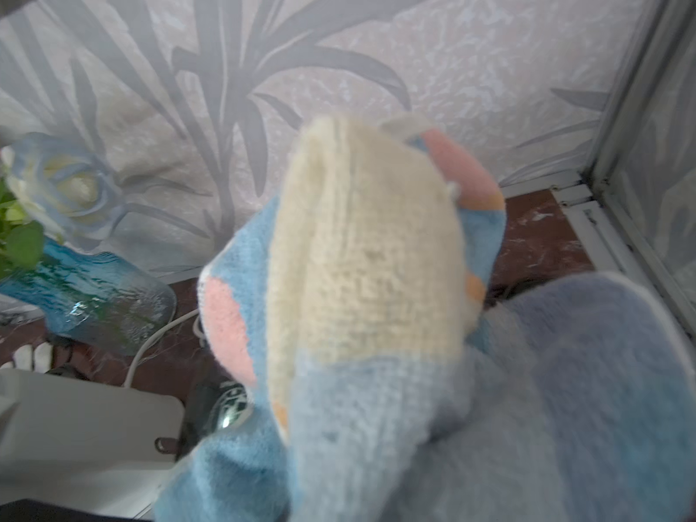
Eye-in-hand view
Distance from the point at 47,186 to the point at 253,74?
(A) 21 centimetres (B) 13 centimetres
(A)
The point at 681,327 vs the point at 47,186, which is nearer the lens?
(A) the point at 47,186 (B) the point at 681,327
(A)
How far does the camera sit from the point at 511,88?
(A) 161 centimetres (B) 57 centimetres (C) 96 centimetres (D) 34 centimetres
(D)
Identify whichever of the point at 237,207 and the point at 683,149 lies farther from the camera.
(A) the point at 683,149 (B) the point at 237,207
(B)
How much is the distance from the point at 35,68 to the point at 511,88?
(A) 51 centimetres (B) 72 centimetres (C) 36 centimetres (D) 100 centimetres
(A)
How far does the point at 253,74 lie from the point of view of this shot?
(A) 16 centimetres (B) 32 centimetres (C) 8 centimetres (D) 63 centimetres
(B)
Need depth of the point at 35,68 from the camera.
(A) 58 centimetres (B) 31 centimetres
(B)
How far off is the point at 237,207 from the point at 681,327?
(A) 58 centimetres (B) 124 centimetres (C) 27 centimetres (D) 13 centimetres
(A)
